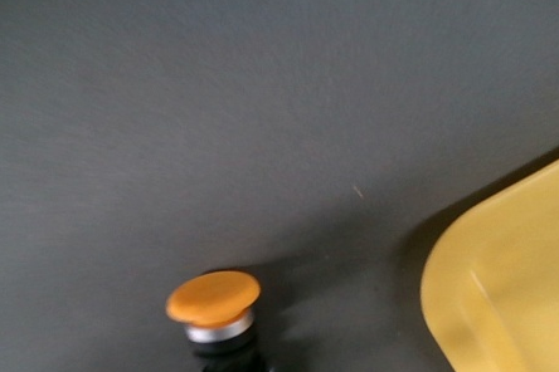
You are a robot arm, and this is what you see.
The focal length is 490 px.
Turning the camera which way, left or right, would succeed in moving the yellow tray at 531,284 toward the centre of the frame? right
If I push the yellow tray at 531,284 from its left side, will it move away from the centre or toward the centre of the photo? away from the centre
